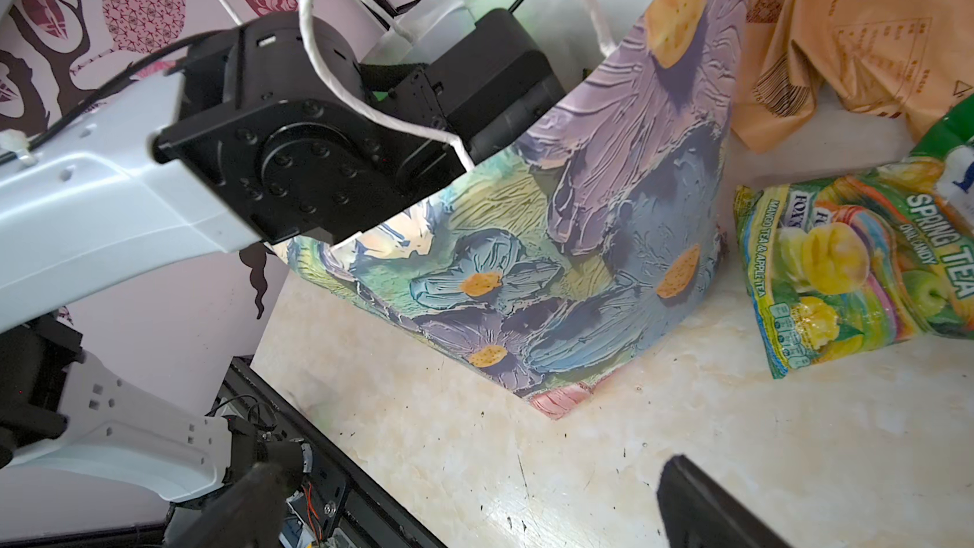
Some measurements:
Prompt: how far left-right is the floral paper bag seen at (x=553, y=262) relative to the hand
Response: right by 4 centimeters

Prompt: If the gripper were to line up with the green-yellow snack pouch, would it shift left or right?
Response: right

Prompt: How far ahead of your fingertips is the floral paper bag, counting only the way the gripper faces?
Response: around 8 centimeters

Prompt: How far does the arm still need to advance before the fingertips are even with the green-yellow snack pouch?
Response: around 14 centimeters

